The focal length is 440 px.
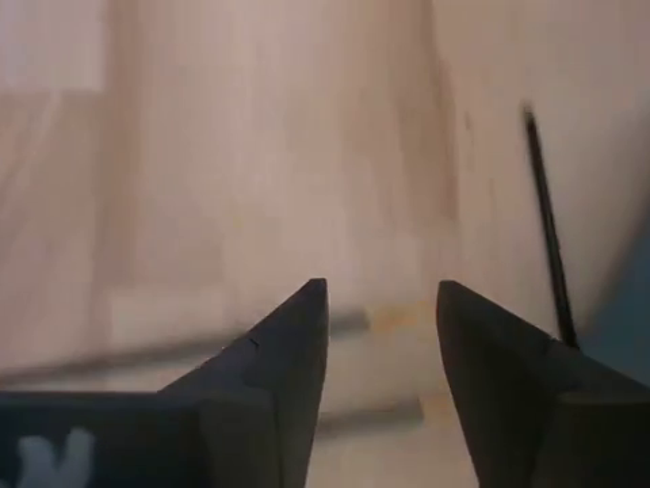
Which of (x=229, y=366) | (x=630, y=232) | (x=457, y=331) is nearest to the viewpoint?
(x=229, y=366)

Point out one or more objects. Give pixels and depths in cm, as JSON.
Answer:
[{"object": "pale brush handle", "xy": [163, 349], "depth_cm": 16.1}, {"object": "thin dark brush", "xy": [545, 216], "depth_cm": 18.1}]

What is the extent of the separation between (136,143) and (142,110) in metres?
0.014

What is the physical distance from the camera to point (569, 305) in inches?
6.85

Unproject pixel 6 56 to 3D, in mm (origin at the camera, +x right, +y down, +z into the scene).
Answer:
(-124, -73, 177)

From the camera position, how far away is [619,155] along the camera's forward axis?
189 millimetres

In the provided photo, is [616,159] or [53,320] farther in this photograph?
[616,159]

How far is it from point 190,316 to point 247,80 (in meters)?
0.097

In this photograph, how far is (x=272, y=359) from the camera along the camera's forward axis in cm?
6.6

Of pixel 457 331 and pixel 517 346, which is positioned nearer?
pixel 517 346

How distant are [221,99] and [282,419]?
150 mm

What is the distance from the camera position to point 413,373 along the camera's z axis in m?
0.165

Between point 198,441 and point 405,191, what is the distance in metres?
0.154

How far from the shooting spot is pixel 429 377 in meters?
0.165

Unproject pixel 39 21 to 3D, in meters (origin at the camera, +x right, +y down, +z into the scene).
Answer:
(-0.114, -0.089, 0.181)

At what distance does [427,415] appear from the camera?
0.163m

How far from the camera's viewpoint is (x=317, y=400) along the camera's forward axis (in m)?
0.089

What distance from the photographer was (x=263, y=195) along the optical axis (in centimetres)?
17.4
